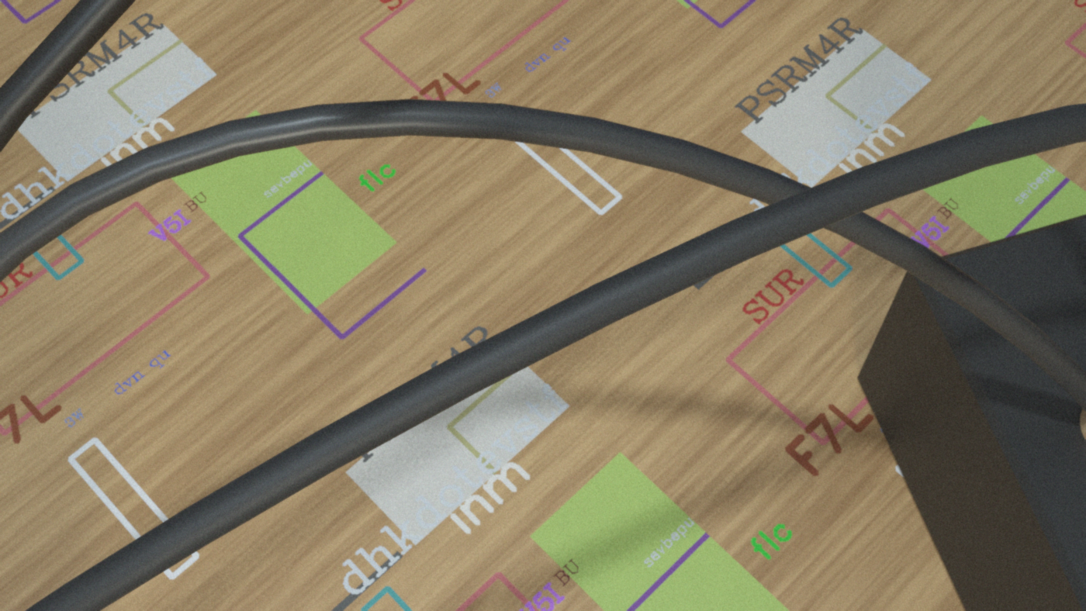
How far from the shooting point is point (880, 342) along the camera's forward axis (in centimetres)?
40.4

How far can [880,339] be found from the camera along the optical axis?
404mm

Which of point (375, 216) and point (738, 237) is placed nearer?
point (738, 237)

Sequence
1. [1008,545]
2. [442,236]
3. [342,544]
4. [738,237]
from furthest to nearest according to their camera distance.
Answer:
[442,236] → [342,544] → [1008,545] → [738,237]

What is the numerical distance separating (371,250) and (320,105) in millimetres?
224

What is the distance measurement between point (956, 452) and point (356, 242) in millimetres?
204

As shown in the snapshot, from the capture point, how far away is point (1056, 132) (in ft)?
0.732

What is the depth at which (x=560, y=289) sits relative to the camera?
45.0cm

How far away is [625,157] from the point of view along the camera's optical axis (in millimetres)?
247

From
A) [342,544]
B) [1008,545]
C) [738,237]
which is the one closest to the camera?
[738,237]

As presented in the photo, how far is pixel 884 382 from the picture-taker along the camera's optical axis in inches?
16.14

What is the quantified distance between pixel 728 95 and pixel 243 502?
31.7 centimetres

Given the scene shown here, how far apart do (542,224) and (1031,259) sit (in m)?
0.162

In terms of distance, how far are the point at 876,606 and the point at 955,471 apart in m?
0.051

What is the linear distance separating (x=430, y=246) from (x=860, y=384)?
0.482 ft

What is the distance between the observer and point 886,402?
1.356 ft

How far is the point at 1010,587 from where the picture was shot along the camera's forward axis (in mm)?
362

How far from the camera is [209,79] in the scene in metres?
0.491

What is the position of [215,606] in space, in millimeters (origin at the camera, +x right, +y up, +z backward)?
(-96, -88, -403)

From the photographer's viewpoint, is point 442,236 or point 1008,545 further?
point 442,236

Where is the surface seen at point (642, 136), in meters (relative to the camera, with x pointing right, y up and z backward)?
(0.018, 0.030, -0.246)

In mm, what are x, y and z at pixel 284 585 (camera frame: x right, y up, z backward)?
(-76, -83, -405)

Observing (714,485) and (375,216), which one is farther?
(375,216)
